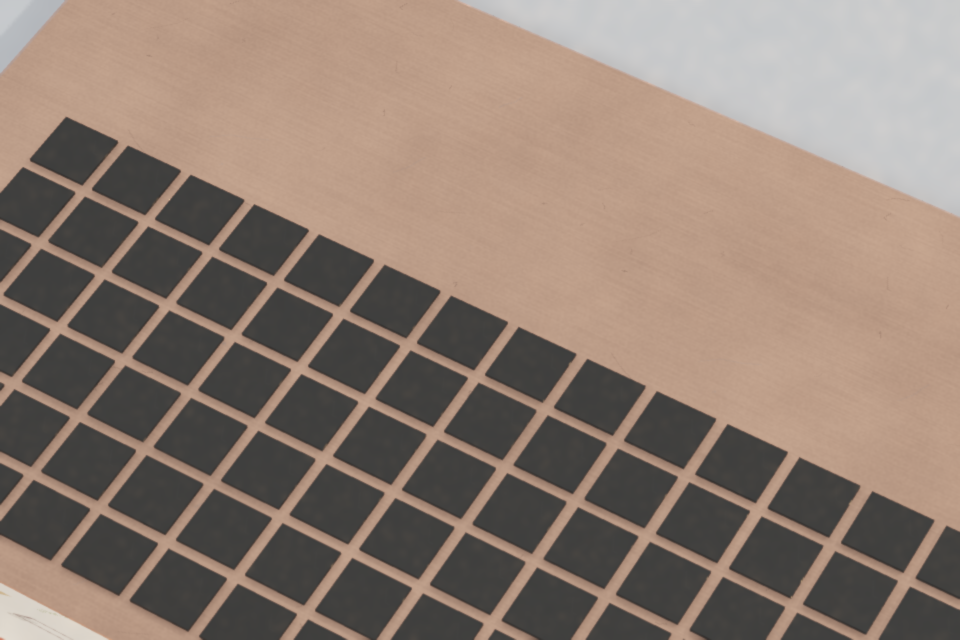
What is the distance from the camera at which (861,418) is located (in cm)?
77.3

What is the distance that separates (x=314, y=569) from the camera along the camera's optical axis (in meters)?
0.749

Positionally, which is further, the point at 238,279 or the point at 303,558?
the point at 238,279

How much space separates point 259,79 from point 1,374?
0.358 feet

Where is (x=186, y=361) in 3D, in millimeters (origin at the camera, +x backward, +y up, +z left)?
(-785, -10, 70)

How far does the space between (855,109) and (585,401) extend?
12.4 centimetres

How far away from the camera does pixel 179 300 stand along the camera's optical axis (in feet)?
2.611

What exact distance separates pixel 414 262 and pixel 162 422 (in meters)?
0.076

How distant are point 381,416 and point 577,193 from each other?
83 mm

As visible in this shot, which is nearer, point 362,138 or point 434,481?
point 434,481

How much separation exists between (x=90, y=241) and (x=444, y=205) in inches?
3.46

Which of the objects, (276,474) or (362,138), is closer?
(276,474)

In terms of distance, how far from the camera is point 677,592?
74.4 cm

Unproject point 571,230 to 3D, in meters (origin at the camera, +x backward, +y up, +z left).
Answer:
(-0.808, 0.022, -0.023)

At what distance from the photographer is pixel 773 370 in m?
0.782

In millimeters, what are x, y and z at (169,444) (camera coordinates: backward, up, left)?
(-770, -29, 73)

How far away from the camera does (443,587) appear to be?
2.447ft

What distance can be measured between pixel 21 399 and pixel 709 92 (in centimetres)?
19.9

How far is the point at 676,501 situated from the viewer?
759 millimetres

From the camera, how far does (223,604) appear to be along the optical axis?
744 mm

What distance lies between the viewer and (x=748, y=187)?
0.815 meters
